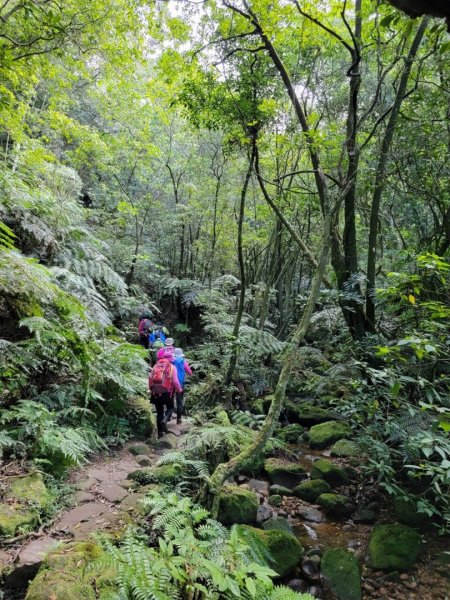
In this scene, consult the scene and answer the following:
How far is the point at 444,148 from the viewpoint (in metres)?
6.88

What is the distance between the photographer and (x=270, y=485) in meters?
5.63

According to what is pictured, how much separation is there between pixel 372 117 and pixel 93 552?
31.5ft

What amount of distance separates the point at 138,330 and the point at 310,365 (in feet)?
18.6

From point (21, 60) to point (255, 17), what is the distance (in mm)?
3414

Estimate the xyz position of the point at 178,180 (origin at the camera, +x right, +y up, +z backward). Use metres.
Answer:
(-2.05, 5.28, -16.50)

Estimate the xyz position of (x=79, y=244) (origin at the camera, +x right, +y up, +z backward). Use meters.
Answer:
(-3.87, 1.48, -9.95)

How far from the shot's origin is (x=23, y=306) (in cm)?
573

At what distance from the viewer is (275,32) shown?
17.9 feet

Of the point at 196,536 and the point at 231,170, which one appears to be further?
the point at 231,170

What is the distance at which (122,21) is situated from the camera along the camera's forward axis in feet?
20.2

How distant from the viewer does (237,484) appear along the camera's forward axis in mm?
5582

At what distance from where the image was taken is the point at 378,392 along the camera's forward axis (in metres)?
4.80

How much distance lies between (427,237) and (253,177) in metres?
7.45

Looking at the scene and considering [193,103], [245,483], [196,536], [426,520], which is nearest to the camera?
[196,536]

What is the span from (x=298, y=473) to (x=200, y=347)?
590 cm

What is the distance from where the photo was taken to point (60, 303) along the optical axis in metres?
5.77

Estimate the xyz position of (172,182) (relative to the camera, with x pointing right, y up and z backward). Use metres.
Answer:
(-2.43, 5.43, -17.28)

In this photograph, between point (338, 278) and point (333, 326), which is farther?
point (333, 326)

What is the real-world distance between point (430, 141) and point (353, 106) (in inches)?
73.7

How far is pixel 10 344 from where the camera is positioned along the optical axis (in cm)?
481

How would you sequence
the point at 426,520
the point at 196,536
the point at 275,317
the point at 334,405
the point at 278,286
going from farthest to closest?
the point at 275,317
the point at 278,286
the point at 334,405
the point at 426,520
the point at 196,536

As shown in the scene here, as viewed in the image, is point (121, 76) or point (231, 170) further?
point (231, 170)
